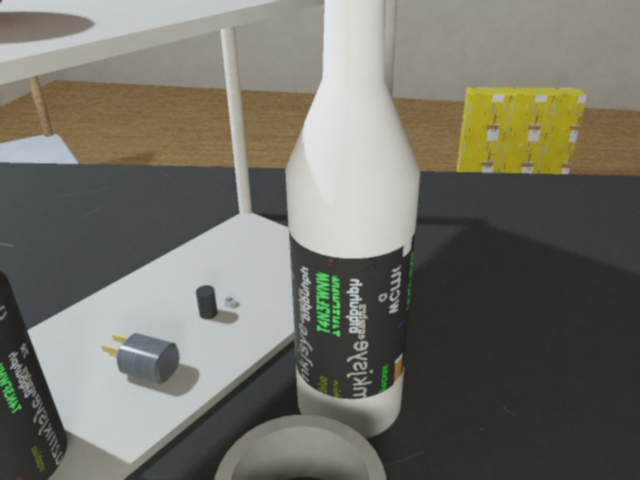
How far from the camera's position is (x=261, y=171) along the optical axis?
2.490 ft

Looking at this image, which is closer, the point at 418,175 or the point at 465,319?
the point at 418,175

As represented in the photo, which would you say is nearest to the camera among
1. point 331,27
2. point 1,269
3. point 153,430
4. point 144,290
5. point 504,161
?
point 331,27

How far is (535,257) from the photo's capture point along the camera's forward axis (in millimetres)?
577

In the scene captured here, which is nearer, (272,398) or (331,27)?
(331,27)

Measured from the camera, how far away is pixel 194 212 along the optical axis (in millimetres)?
668

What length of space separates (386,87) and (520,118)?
1.709m

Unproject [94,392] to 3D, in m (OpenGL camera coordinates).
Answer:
(-0.166, -0.112, -0.422)

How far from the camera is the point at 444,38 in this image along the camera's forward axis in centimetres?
322.9

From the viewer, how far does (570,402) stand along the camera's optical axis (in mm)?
417

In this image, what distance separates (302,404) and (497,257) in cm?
27.7

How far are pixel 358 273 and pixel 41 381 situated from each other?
0.200 m

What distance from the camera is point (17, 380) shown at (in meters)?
0.317

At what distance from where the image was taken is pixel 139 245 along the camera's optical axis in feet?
1.997

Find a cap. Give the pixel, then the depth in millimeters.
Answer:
[206,302], 480 millimeters

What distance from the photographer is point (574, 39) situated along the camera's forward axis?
309.0 cm

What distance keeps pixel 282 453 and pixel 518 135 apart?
1.746 m

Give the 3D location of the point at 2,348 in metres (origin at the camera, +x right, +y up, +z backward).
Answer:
(-0.168, -0.057, -0.303)
